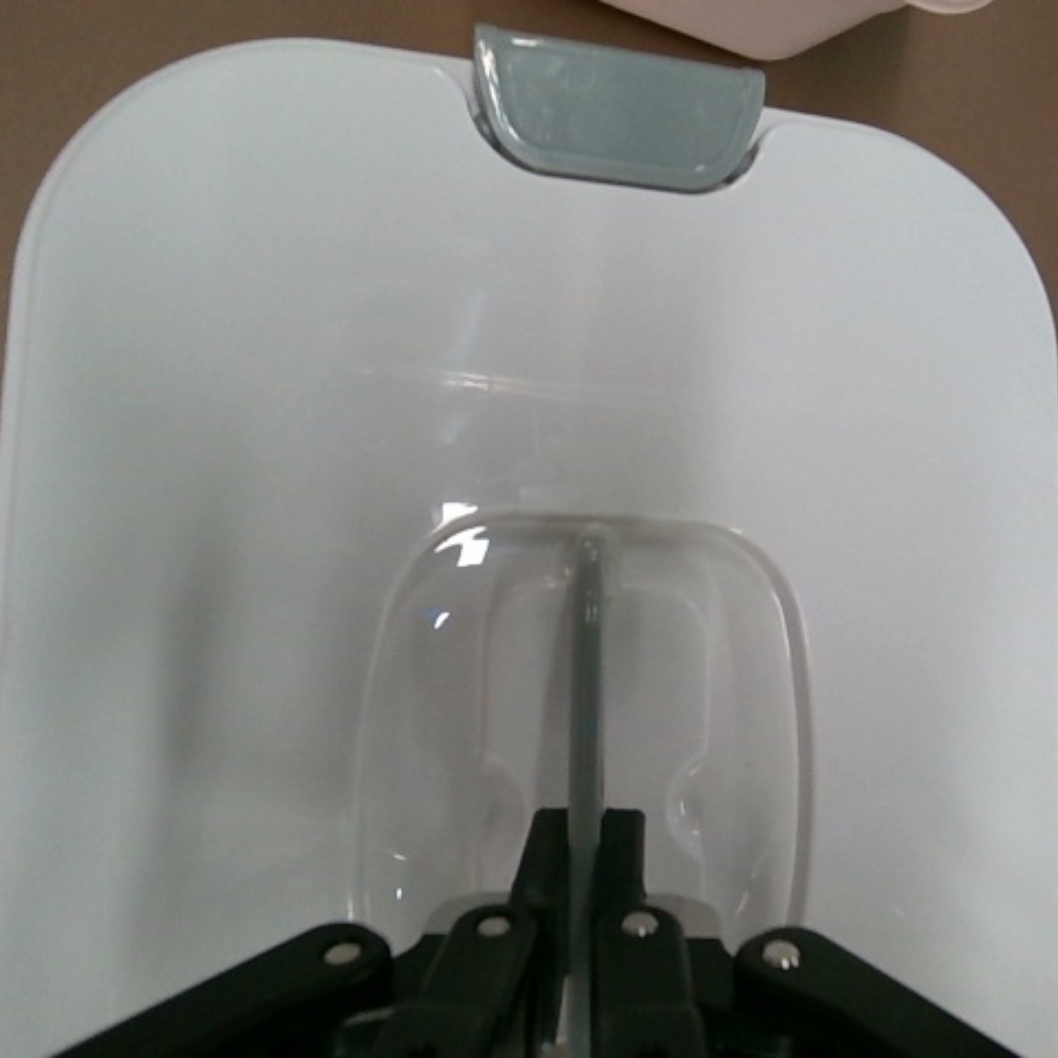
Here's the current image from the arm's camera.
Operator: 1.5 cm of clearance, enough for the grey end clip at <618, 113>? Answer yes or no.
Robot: no
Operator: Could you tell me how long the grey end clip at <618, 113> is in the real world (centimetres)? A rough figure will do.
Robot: 6 cm
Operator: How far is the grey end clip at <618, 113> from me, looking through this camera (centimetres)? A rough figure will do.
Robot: 19 cm
